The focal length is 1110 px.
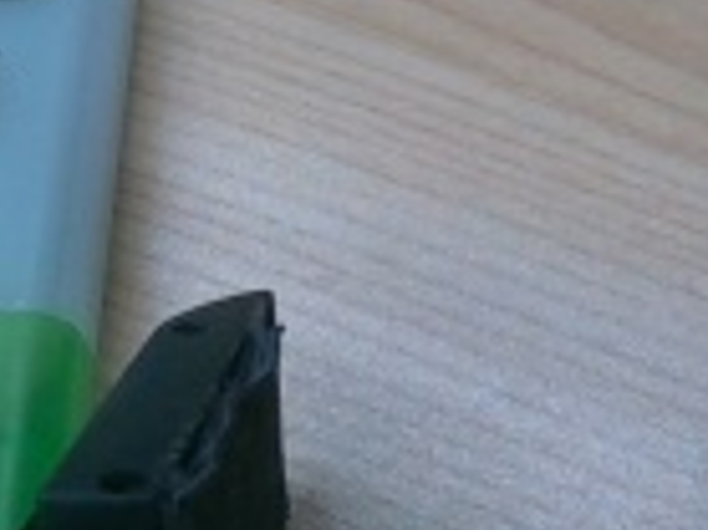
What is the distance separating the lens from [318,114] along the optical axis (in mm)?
137

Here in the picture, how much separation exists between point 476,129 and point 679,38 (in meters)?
0.030

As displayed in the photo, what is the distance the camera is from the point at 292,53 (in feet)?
0.470

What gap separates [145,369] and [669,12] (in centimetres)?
9.3

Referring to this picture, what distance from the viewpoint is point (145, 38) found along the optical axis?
147mm

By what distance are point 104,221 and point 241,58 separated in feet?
0.106

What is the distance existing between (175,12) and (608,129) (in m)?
0.059

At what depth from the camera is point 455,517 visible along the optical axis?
0.109m

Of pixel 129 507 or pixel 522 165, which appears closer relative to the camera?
pixel 129 507

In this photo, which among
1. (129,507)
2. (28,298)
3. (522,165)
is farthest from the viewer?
(522,165)

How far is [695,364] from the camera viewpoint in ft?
0.378

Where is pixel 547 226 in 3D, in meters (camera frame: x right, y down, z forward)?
(0.022, -0.004, 0.126)

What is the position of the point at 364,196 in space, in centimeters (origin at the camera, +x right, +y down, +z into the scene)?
(0.2, -0.8, 13.0)

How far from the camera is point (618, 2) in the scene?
0.144 m

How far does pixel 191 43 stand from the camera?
5.73 inches

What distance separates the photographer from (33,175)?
4.63 inches

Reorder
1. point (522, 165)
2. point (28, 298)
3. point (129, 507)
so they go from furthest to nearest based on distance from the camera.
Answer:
point (522, 165), point (28, 298), point (129, 507)

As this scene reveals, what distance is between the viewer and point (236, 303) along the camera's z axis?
90 millimetres

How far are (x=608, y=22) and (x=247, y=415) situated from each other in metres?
0.086

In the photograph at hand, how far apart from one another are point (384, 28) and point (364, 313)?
0.043 meters

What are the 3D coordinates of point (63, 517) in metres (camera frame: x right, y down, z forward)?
(-0.016, 0.015, 0.065)
